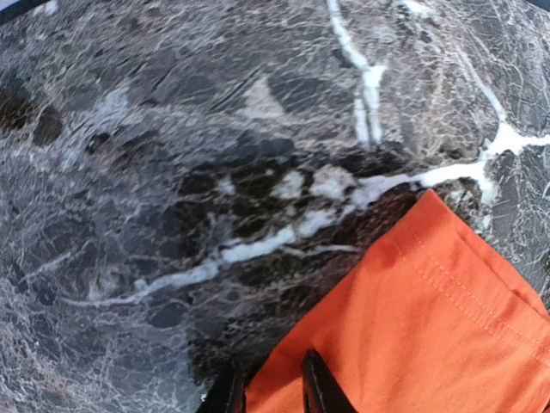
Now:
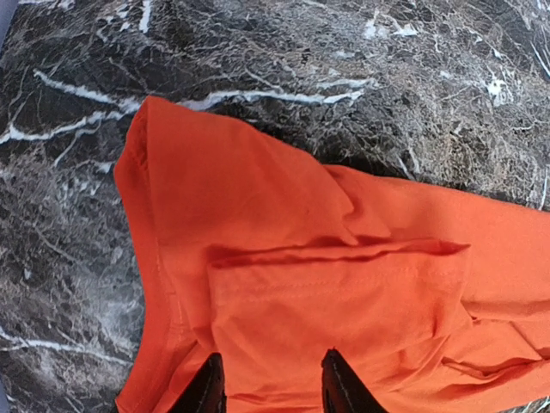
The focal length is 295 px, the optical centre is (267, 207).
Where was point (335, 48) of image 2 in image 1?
out of view
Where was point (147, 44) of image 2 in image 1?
out of view
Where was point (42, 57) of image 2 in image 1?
out of view
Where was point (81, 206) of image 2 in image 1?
out of view
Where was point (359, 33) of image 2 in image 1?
out of view
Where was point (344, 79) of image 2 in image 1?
out of view
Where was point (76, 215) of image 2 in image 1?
out of view
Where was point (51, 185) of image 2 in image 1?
out of view
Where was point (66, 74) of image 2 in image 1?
out of view
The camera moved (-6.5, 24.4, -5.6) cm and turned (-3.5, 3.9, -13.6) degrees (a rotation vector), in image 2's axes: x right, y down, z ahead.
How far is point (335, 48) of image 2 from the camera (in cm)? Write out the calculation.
In image 1: out of view, so can't triangulate
Depth by eye ≈ 16.3 cm
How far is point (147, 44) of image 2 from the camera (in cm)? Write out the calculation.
In image 1: out of view, so can't triangulate
Depth by eye ≈ 15.5 cm
